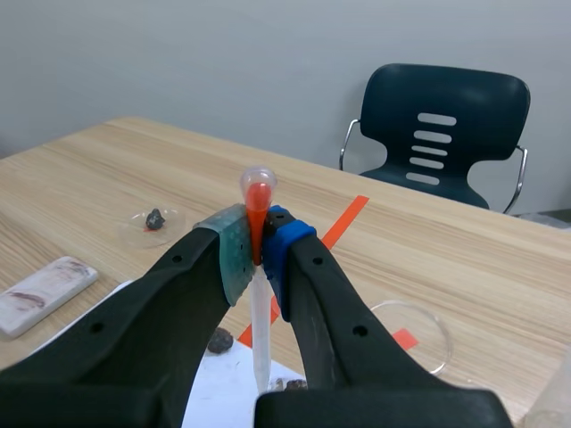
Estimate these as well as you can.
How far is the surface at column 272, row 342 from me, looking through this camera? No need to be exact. 350mm
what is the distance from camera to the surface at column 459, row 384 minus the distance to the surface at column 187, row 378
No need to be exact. 231mm
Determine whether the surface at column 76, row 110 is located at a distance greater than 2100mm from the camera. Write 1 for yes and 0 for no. 0
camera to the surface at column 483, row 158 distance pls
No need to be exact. 1029mm
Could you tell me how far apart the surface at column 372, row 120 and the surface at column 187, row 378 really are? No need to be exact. 1100mm
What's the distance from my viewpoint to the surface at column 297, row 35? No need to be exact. 992mm
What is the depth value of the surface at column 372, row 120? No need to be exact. 1094mm
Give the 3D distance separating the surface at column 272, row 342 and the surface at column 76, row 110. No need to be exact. 1109mm
